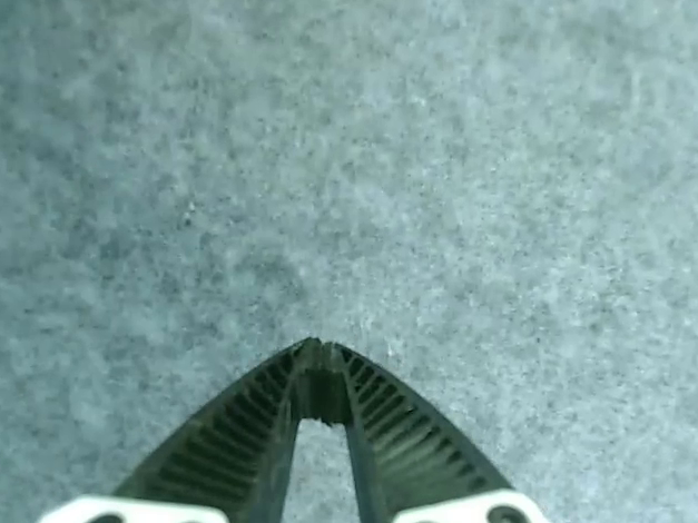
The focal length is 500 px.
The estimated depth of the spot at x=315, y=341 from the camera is 0.136 meters.
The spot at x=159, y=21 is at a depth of 0.138 meters.
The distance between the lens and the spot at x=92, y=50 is 0.135 meters.
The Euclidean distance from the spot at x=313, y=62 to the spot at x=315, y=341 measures 0.079 meters.
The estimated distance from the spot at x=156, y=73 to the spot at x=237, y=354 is 0.079 meters.
